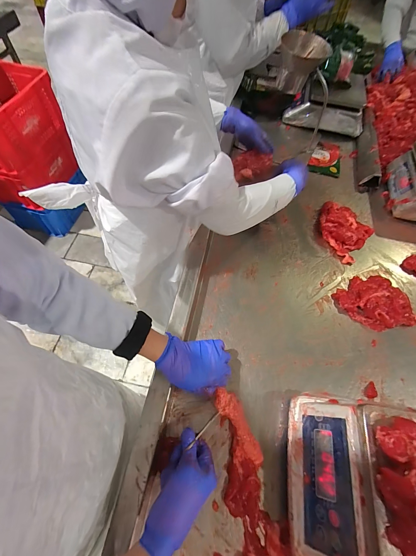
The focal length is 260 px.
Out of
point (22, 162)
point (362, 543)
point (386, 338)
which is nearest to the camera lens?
point (362, 543)

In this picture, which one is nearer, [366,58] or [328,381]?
[328,381]

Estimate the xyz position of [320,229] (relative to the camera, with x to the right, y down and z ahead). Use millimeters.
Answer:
(312, -133, 712)

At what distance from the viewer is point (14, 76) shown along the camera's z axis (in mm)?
1342

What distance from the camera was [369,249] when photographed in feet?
2.27

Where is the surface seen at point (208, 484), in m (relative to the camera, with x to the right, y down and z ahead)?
(0.001, 0.288, 0.359)

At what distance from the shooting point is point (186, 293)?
1.827 ft

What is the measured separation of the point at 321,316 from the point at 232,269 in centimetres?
23.3

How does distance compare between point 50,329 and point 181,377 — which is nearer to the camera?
point 50,329

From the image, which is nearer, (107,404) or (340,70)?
(107,404)

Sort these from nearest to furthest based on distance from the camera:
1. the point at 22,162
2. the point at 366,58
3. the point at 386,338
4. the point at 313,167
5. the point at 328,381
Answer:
the point at 328,381 < the point at 386,338 < the point at 313,167 < the point at 366,58 < the point at 22,162

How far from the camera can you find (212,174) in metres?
0.40

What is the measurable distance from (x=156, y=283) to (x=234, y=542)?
586 millimetres

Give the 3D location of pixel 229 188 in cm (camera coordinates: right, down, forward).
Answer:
(3.4, -14.7, 42.0)

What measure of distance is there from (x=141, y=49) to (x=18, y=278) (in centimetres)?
33.1

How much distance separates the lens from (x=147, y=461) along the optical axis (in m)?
0.41

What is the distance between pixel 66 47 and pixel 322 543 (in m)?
0.77

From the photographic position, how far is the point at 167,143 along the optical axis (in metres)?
0.37

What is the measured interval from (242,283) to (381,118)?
2.693ft

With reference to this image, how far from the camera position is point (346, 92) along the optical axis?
869mm

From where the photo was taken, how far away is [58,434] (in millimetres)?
227

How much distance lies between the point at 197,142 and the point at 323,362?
0.49m

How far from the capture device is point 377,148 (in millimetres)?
833
